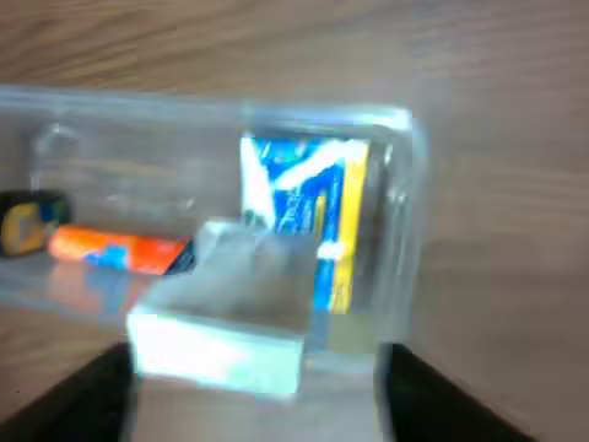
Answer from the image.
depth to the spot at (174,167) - 315 mm
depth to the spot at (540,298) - 291 mm
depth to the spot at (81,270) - 298 mm
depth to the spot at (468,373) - 302 mm
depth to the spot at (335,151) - 248 mm
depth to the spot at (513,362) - 297 mm
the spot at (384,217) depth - 298 mm
